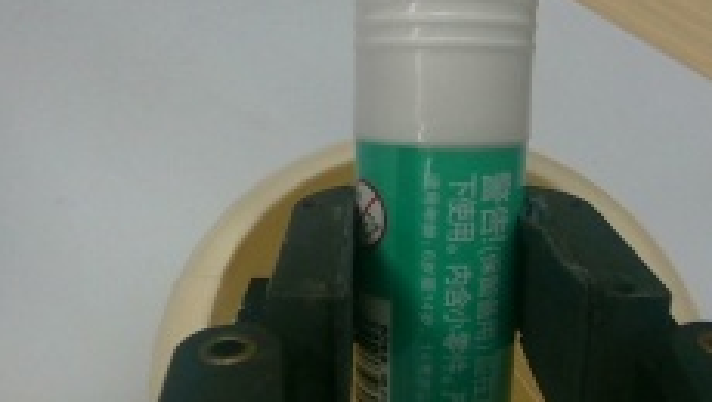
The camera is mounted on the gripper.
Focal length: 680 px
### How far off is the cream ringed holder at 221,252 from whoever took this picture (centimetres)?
12.4 centimetres

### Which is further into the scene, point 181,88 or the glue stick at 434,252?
point 181,88

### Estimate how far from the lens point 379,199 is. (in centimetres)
9.0 centimetres

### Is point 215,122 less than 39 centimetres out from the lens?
yes

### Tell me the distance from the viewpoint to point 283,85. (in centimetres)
28.3 centimetres

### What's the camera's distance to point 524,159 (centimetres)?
9.2 centimetres

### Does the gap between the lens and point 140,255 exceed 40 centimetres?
no

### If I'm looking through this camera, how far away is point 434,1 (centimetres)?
8.3 centimetres

